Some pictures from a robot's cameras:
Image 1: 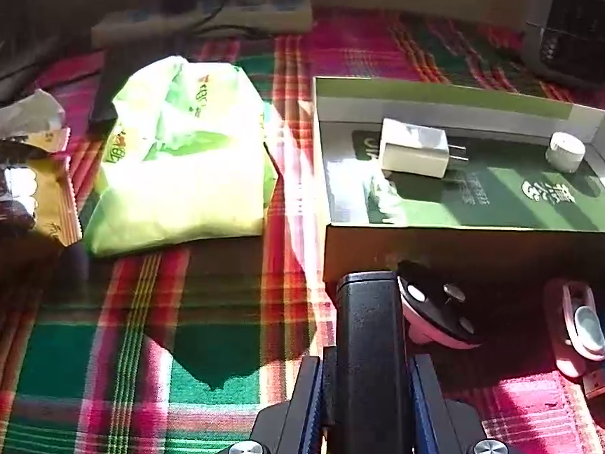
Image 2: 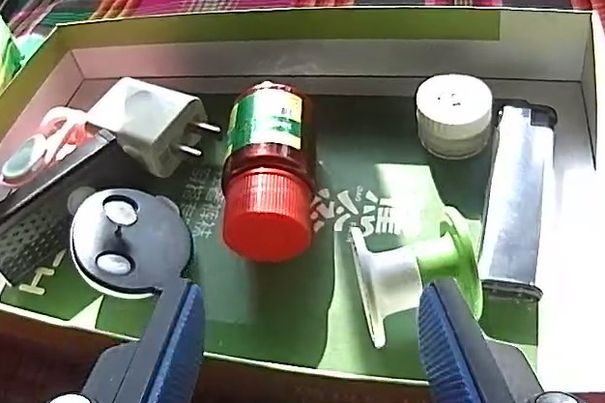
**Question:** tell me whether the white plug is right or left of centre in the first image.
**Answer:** right

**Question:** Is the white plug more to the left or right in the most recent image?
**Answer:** left

